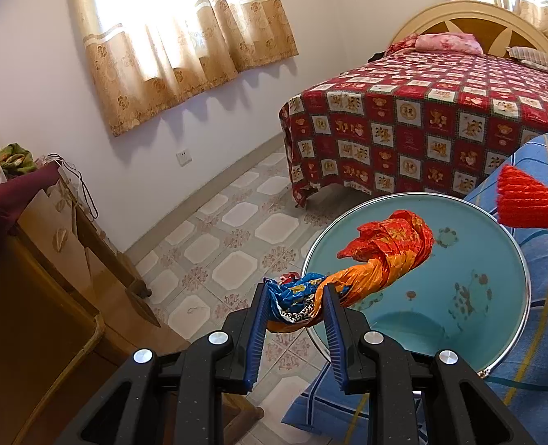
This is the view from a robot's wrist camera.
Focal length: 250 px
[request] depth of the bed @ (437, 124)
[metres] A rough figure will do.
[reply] Along the camera's viewing axis, the bed @ (437, 124) is 0.57 m out.
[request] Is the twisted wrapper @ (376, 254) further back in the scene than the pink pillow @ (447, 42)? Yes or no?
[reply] No
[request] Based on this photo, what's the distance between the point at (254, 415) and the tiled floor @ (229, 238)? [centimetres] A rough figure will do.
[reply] The distance from the point at (254, 415) to the tiled floor @ (229, 238) is 90 cm.
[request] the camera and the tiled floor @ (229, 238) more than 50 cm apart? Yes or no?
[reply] Yes
